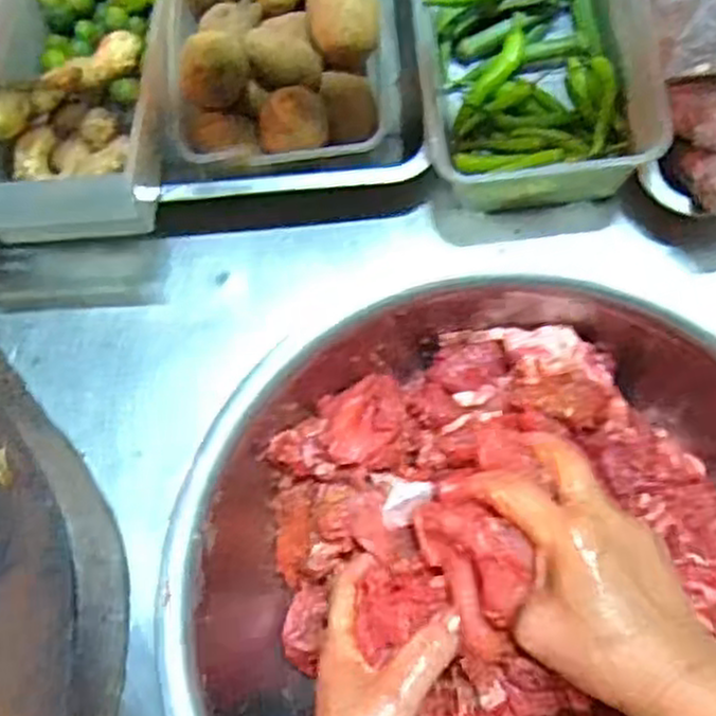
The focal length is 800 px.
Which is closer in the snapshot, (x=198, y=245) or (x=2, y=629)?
(x=2, y=629)

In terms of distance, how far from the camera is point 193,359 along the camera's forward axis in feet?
1.996

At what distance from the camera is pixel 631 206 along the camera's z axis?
59.0 cm

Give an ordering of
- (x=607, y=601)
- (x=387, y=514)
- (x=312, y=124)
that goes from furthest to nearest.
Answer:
(x=312, y=124) → (x=387, y=514) → (x=607, y=601)

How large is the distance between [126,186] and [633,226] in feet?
1.193

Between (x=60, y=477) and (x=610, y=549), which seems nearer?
(x=610, y=549)

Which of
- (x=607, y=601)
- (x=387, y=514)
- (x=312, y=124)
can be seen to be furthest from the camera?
(x=312, y=124)

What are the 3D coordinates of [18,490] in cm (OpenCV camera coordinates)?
(-20.6, 8.0, 48.6)

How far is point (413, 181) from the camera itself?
1.970 ft

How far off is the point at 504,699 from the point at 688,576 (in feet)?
0.454

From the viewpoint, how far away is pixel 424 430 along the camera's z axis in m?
0.497

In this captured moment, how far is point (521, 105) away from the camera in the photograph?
0.607 metres

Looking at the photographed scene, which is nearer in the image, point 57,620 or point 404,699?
point 404,699

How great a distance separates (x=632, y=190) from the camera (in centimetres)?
58.6

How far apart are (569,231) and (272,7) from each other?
279mm

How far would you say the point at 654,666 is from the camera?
0.357 meters

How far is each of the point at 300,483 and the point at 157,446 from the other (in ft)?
0.447

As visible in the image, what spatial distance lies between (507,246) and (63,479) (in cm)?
34.9

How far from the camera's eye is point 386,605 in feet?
1.409

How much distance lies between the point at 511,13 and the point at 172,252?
32.2 centimetres

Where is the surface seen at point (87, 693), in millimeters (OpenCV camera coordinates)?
(-160, 198, 479)

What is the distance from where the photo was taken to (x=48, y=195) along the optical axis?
52.8 centimetres

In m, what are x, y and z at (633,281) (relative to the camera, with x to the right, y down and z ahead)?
(0.203, -0.057, 0.586)
